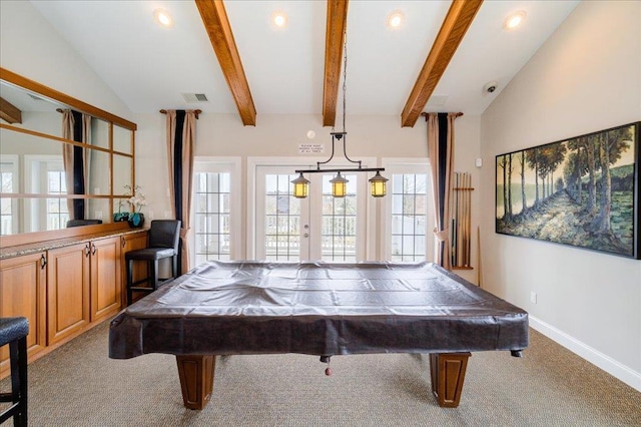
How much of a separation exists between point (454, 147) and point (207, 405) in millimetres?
4144

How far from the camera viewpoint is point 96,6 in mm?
2729

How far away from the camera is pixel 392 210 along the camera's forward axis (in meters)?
4.12

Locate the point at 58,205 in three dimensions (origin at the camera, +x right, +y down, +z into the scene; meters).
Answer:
(-2.88, -0.08, 3.01)

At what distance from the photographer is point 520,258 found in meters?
3.35

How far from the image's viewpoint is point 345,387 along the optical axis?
2078 millimetres

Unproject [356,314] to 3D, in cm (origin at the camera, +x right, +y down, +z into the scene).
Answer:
(20, 55, 151)

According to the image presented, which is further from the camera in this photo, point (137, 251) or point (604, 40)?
point (137, 251)

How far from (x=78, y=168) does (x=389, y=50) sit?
153 inches

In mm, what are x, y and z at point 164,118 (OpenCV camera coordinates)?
(-2324, -1412, 4082)

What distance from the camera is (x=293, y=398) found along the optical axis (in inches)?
77.4

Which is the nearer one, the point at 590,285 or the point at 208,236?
the point at 590,285

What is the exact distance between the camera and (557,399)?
1.98m

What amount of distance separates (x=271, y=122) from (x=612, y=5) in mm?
3653

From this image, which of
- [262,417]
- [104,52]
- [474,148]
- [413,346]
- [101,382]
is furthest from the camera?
[474,148]

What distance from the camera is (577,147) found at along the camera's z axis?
2594 millimetres

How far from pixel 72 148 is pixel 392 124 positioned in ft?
13.4

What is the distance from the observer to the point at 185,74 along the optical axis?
3418 millimetres

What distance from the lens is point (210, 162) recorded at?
4.10 m

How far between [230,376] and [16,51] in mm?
3642

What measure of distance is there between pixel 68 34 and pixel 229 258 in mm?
3215

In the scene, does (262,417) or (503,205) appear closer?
(262,417)

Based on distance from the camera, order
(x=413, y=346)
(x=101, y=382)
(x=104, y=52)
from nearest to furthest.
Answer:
(x=413, y=346) < (x=101, y=382) < (x=104, y=52)
